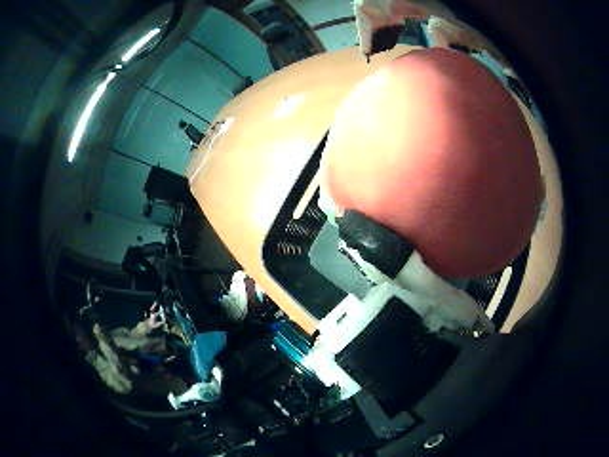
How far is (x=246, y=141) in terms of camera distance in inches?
27.05

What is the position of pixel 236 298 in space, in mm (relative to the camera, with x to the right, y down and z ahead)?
(-541, 613, 1033)

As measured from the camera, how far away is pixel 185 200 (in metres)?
2.684

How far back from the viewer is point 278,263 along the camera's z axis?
0.258 m

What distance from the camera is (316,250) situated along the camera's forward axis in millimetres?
331

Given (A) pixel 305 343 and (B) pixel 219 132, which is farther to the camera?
(B) pixel 219 132

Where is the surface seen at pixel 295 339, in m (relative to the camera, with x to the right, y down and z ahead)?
(-0.019, 0.350, 0.354)

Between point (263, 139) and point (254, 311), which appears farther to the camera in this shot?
point (254, 311)

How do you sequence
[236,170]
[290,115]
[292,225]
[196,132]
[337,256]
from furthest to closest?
[196,132] > [236,170] > [290,115] > [337,256] > [292,225]

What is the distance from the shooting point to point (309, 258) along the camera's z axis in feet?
1.105

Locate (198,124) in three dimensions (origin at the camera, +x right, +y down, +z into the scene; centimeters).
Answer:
(-341.6, -329.2, 338.4)

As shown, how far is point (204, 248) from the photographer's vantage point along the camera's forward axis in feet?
8.146

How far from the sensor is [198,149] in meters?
1.532

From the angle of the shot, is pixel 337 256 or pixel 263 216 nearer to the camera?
pixel 337 256

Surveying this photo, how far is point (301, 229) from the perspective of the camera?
292mm

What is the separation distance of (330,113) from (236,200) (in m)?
0.506

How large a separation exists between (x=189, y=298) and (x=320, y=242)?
798mm

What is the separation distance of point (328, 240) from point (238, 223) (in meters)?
0.380

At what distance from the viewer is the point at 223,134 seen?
3.310 feet

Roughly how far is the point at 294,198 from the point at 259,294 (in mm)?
1026

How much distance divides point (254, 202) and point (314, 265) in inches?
12.95

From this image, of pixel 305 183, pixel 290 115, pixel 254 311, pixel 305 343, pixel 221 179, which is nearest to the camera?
pixel 305 183

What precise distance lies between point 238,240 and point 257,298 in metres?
0.762
